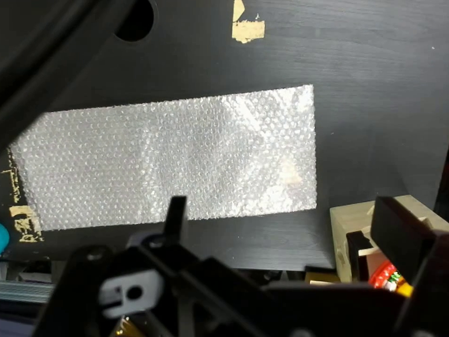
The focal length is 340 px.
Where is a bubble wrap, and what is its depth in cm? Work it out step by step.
Location: (220, 149)
Endpoints: (21, 177), (314, 146)
Size in pixels = √((314 - 21)² + (177 - 146)²) = 295 px
True size ≈ 51.7 cm
Depth = focal length × true size / size in pixels = 340 × 51.7 / 295 = 59.6 cm
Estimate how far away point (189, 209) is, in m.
0.618
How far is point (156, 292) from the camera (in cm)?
11.6
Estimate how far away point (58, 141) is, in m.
0.585
